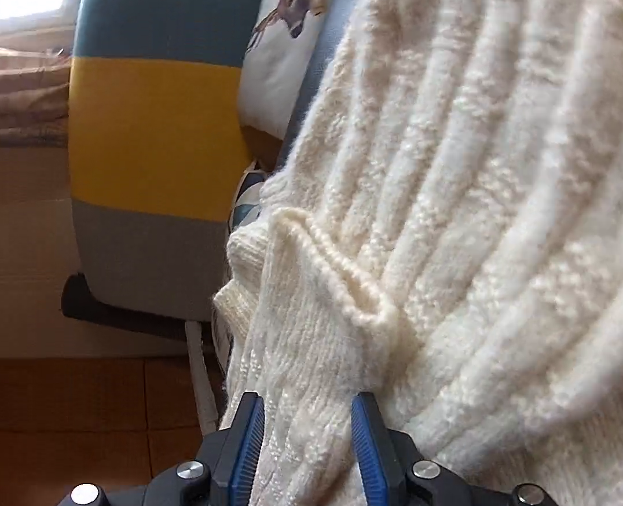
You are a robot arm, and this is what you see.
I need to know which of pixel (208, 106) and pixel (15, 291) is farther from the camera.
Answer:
pixel (15, 291)
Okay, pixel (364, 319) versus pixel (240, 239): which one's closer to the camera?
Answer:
pixel (364, 319)
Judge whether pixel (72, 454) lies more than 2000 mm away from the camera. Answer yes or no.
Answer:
No
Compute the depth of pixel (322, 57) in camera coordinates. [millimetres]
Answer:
204
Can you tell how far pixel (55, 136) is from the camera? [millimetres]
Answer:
791
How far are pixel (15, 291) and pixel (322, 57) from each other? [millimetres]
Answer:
1449
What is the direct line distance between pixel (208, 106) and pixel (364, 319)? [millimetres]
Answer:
723
